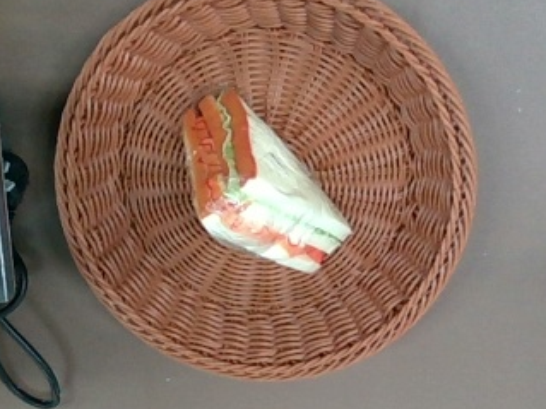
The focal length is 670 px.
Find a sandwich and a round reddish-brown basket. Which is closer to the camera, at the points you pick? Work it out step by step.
Sandwich: pixel (255, 189), depth ≈ 38.2 cm
Round reddish-brown basket: pixel (396, 281), depth ≈ 50.2 cm
Comparison: 38.2 < 50.2
Closer to the camera: sandwich
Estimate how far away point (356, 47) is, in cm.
45.4
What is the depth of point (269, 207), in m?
0.398
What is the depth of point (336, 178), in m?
0.495
